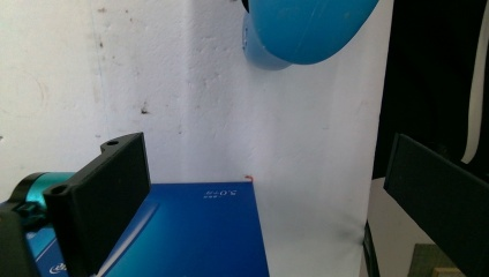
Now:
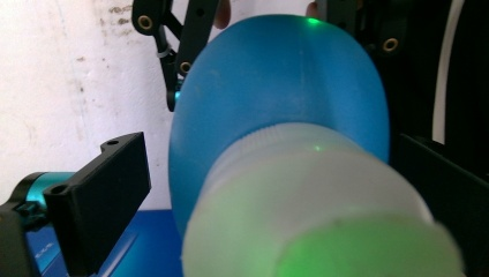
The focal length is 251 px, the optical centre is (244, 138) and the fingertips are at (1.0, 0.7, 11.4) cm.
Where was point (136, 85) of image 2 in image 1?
[161, 42]
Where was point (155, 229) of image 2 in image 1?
[177, 200]
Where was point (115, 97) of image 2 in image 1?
[138, 54]
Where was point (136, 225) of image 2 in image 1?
[156, 197]
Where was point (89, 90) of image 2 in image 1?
[109, 46]
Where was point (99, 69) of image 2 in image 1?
[121, 23]
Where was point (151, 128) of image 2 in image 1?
[175, 91]
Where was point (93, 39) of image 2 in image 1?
out of view
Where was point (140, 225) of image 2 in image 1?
[160, 197]
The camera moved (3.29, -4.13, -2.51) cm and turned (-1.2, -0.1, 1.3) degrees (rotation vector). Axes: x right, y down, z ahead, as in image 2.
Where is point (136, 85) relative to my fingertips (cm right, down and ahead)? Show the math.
In image 1: (161, 42)
Lens distortion: small
Without the rotation = (161, 42) rotated by (1.2, 0.1, -1.3) degrees = (159, 38)
Parallax in y = 38 - 85 = -47 px
Pixels from centre = 38 - 138 = -100 px
Depth = (focal length × move down - pixels from centre × move ahead) / parallax = (251 × (-4.13) - (-100) × (-2.51)) / (-47) = (-1036.63 - 251) / (-47) = -1287.63 / (-47) = 27.4 cm
Right of the camera = (x - centre x) × depth / focal length = (136 - 244) × 27.4 / 251 = -11.8 cm
Down from the camera = (y - centre y) × depth / focal length = (85 - 138) × 27.4 / 251 = -5.8 cm
Offset = (right, down, depth) - fingertips = (-11.8, -5.8, 27.4) - (1.0, 0.7, 11.4) = (-12.8, -6.5, 16.0) cm
Would closing now pinch that exact spot? no
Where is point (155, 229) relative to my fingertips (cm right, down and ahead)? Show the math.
In image 1: (177, 200)
Lens distortion: small
Without the rotation = (177, 200) rotated by (1.2, 0.1, -1.3) degrees = (179, 196)
Parallax in y = 196 - 229 = -33 px
Pixels from centre = 196 - 138 = 58 px
Depth = (focal length × move down - pixels from centre × move ahead) / parallax = (251 × (-4.13) - 58 × (-2.51)) / (-33) = (-1036.63 - (-145.58)) / (-33) = -891.05 / (-33) = 27.0 cm
Right of the camera = (x - centre x) × depth / focal length = (155 - 244) × 27.0 / 251 = -9.6 cm
Down from the camera = (y - centre y) × depth / focal length = (229 - 138) × 27.0 / 251 = 9.8 cm
Offset = (right, down, depth) - fingertips = (-9.6, 9.8, 27.0) - (1.0, 0.7, 11.4) = (-10.6, 9.1, 15.6) cm
Would closing now pinch that exact spot? no
